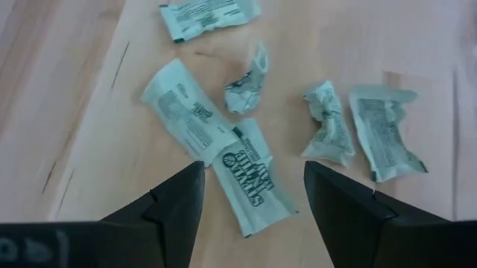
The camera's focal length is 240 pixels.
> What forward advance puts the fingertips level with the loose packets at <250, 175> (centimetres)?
Still 2.3cm.
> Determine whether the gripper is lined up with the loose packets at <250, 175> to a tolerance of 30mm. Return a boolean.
True
